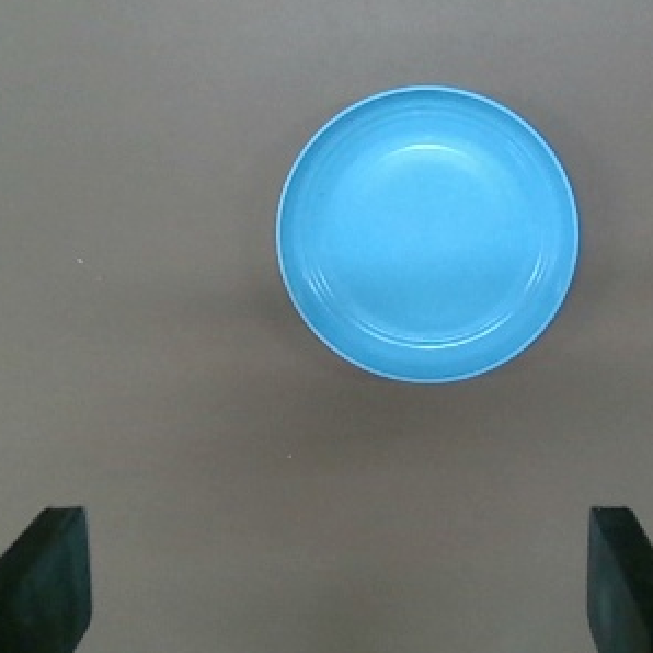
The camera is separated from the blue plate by 57.2 cm.
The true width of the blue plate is 19.7 cm.
